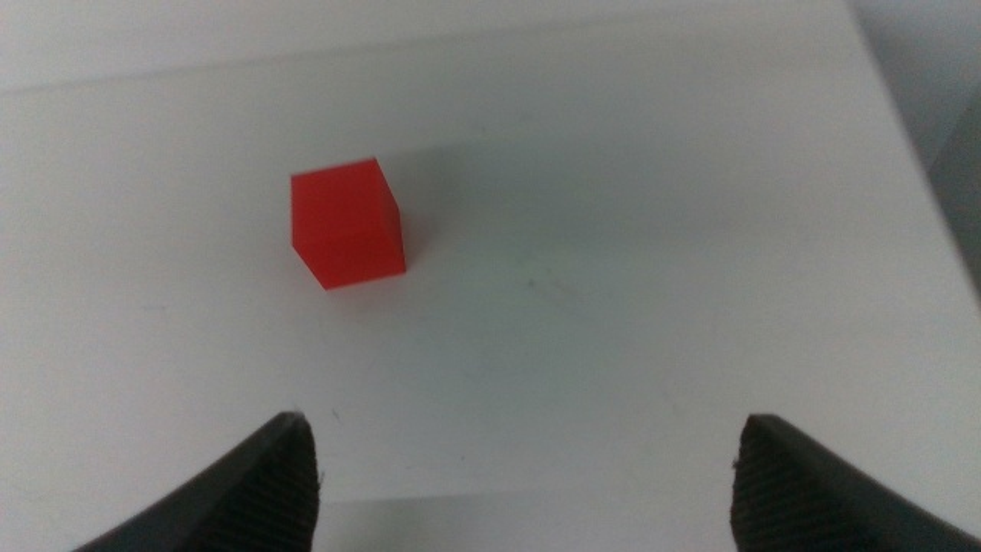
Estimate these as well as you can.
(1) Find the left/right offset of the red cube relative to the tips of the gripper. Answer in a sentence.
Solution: The left-right offset of the red cube with respect to the end effector is 84 mm left.
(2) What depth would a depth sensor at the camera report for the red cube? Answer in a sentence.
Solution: The z-distance from the camera to the red cube is 367 mm.
